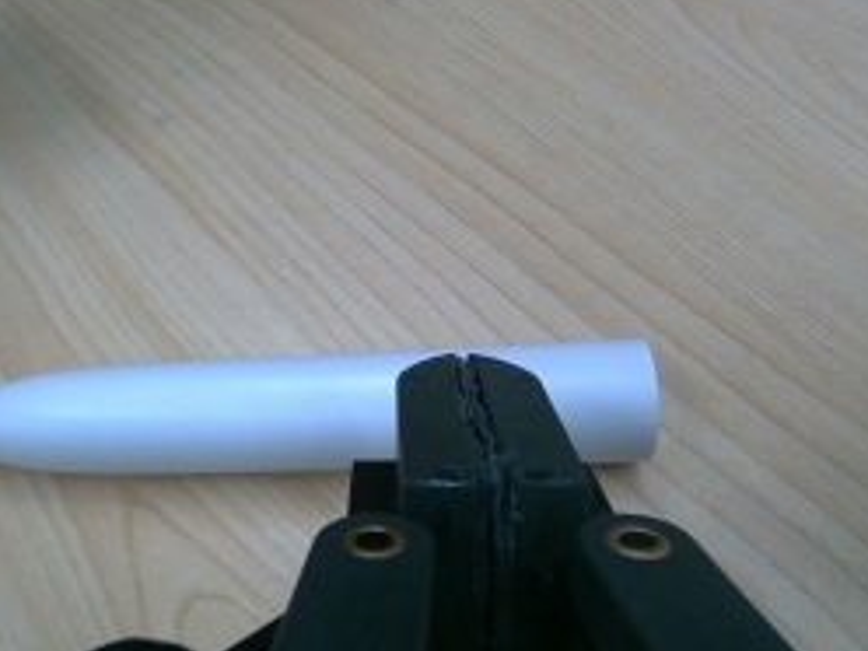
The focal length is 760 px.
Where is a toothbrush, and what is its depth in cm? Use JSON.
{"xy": [243, 414], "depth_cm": 15.7}
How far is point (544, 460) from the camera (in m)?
0.079
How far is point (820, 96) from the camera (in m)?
0.220
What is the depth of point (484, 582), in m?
0.077
